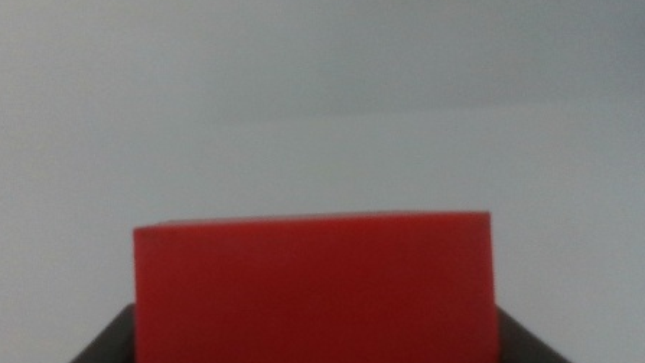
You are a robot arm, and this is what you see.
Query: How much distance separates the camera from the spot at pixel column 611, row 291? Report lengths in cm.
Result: 26.0 centimetres from the camera.
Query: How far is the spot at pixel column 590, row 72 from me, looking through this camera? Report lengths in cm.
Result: Roughly 27.1 centimetres.
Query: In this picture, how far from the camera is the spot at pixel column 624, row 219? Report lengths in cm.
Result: Looks like 26.6 centimetres.
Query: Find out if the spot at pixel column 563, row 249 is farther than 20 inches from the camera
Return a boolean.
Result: false
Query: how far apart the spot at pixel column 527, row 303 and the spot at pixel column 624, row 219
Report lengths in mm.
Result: I get 54 millimetres.
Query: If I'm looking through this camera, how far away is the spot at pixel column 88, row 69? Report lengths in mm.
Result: It's roughly 231 millimetres from the lens.
